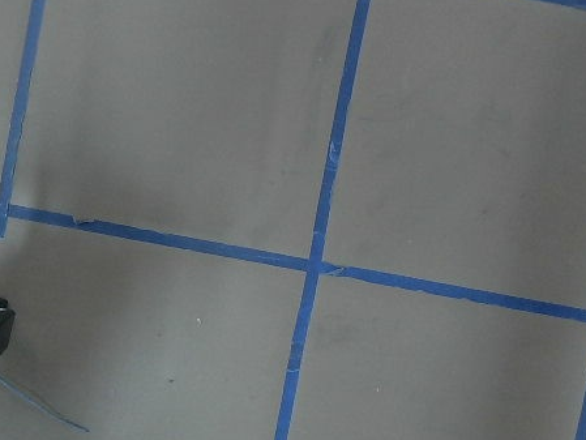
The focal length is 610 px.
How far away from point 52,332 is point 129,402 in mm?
82

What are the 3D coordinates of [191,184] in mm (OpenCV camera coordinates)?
(-79, -27, 474)

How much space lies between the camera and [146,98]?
1.553 ft

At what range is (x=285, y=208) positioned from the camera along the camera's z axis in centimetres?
47.5

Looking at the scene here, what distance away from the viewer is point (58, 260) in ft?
1.550

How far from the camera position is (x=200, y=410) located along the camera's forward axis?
47.4cm

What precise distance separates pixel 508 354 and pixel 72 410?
34.9cm

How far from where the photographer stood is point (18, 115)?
472 millimetres

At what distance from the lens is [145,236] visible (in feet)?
1.553

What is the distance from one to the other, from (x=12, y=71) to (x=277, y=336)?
0.289m

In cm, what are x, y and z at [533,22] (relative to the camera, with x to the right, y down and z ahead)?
(18.5, -15.2, 47.7)

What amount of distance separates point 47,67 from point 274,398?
0.311m

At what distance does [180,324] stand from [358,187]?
0.577ft

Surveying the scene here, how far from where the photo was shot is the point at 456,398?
0.477 metres

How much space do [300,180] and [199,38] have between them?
0.133 meters

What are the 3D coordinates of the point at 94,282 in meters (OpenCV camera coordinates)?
(-0.155, 0.049, 0.473)

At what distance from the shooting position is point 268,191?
18.69 inches

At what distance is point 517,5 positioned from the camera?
47.7cm
